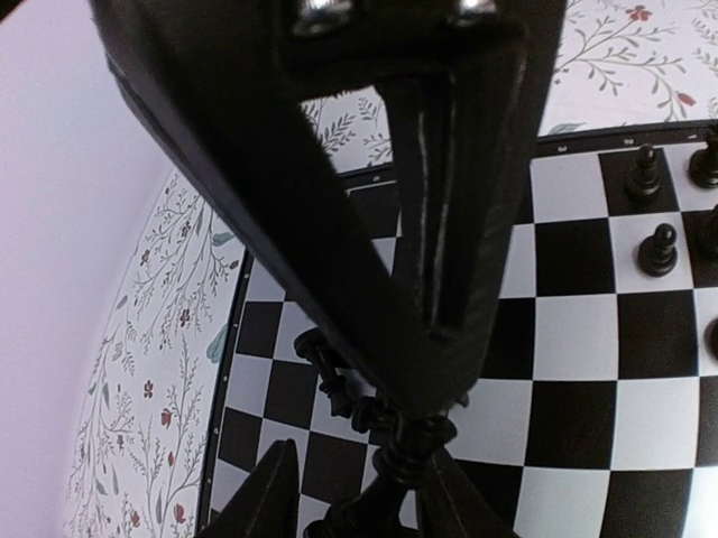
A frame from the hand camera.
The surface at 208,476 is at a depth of 188mm.
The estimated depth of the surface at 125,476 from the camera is 259mm.
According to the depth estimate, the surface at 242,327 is 214mm from the camera.
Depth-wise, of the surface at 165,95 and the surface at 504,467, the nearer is the surface at 165,95.
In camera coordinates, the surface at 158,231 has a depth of 361mm.
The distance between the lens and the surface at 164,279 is 319mm.
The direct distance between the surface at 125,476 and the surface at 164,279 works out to 186mm.
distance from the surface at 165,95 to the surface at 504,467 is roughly 143mm
